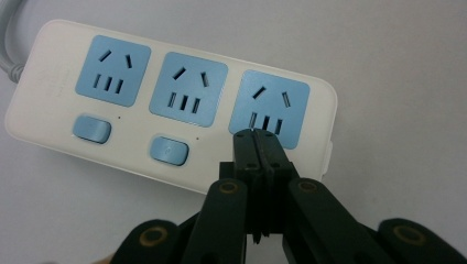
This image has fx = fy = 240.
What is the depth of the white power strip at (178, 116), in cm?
12.5
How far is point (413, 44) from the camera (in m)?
0.149
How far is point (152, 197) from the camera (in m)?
0.143
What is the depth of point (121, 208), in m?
0.143
